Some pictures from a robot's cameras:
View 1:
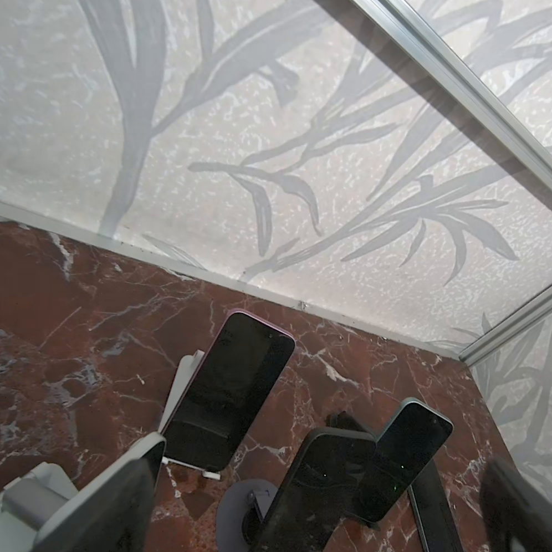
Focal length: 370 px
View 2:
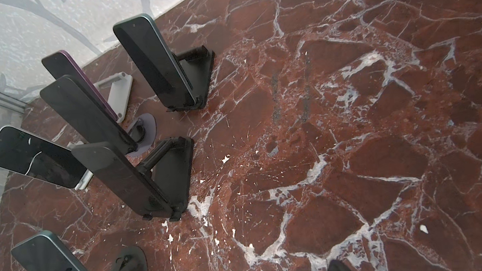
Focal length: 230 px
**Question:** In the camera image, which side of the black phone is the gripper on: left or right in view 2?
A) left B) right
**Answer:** B) right

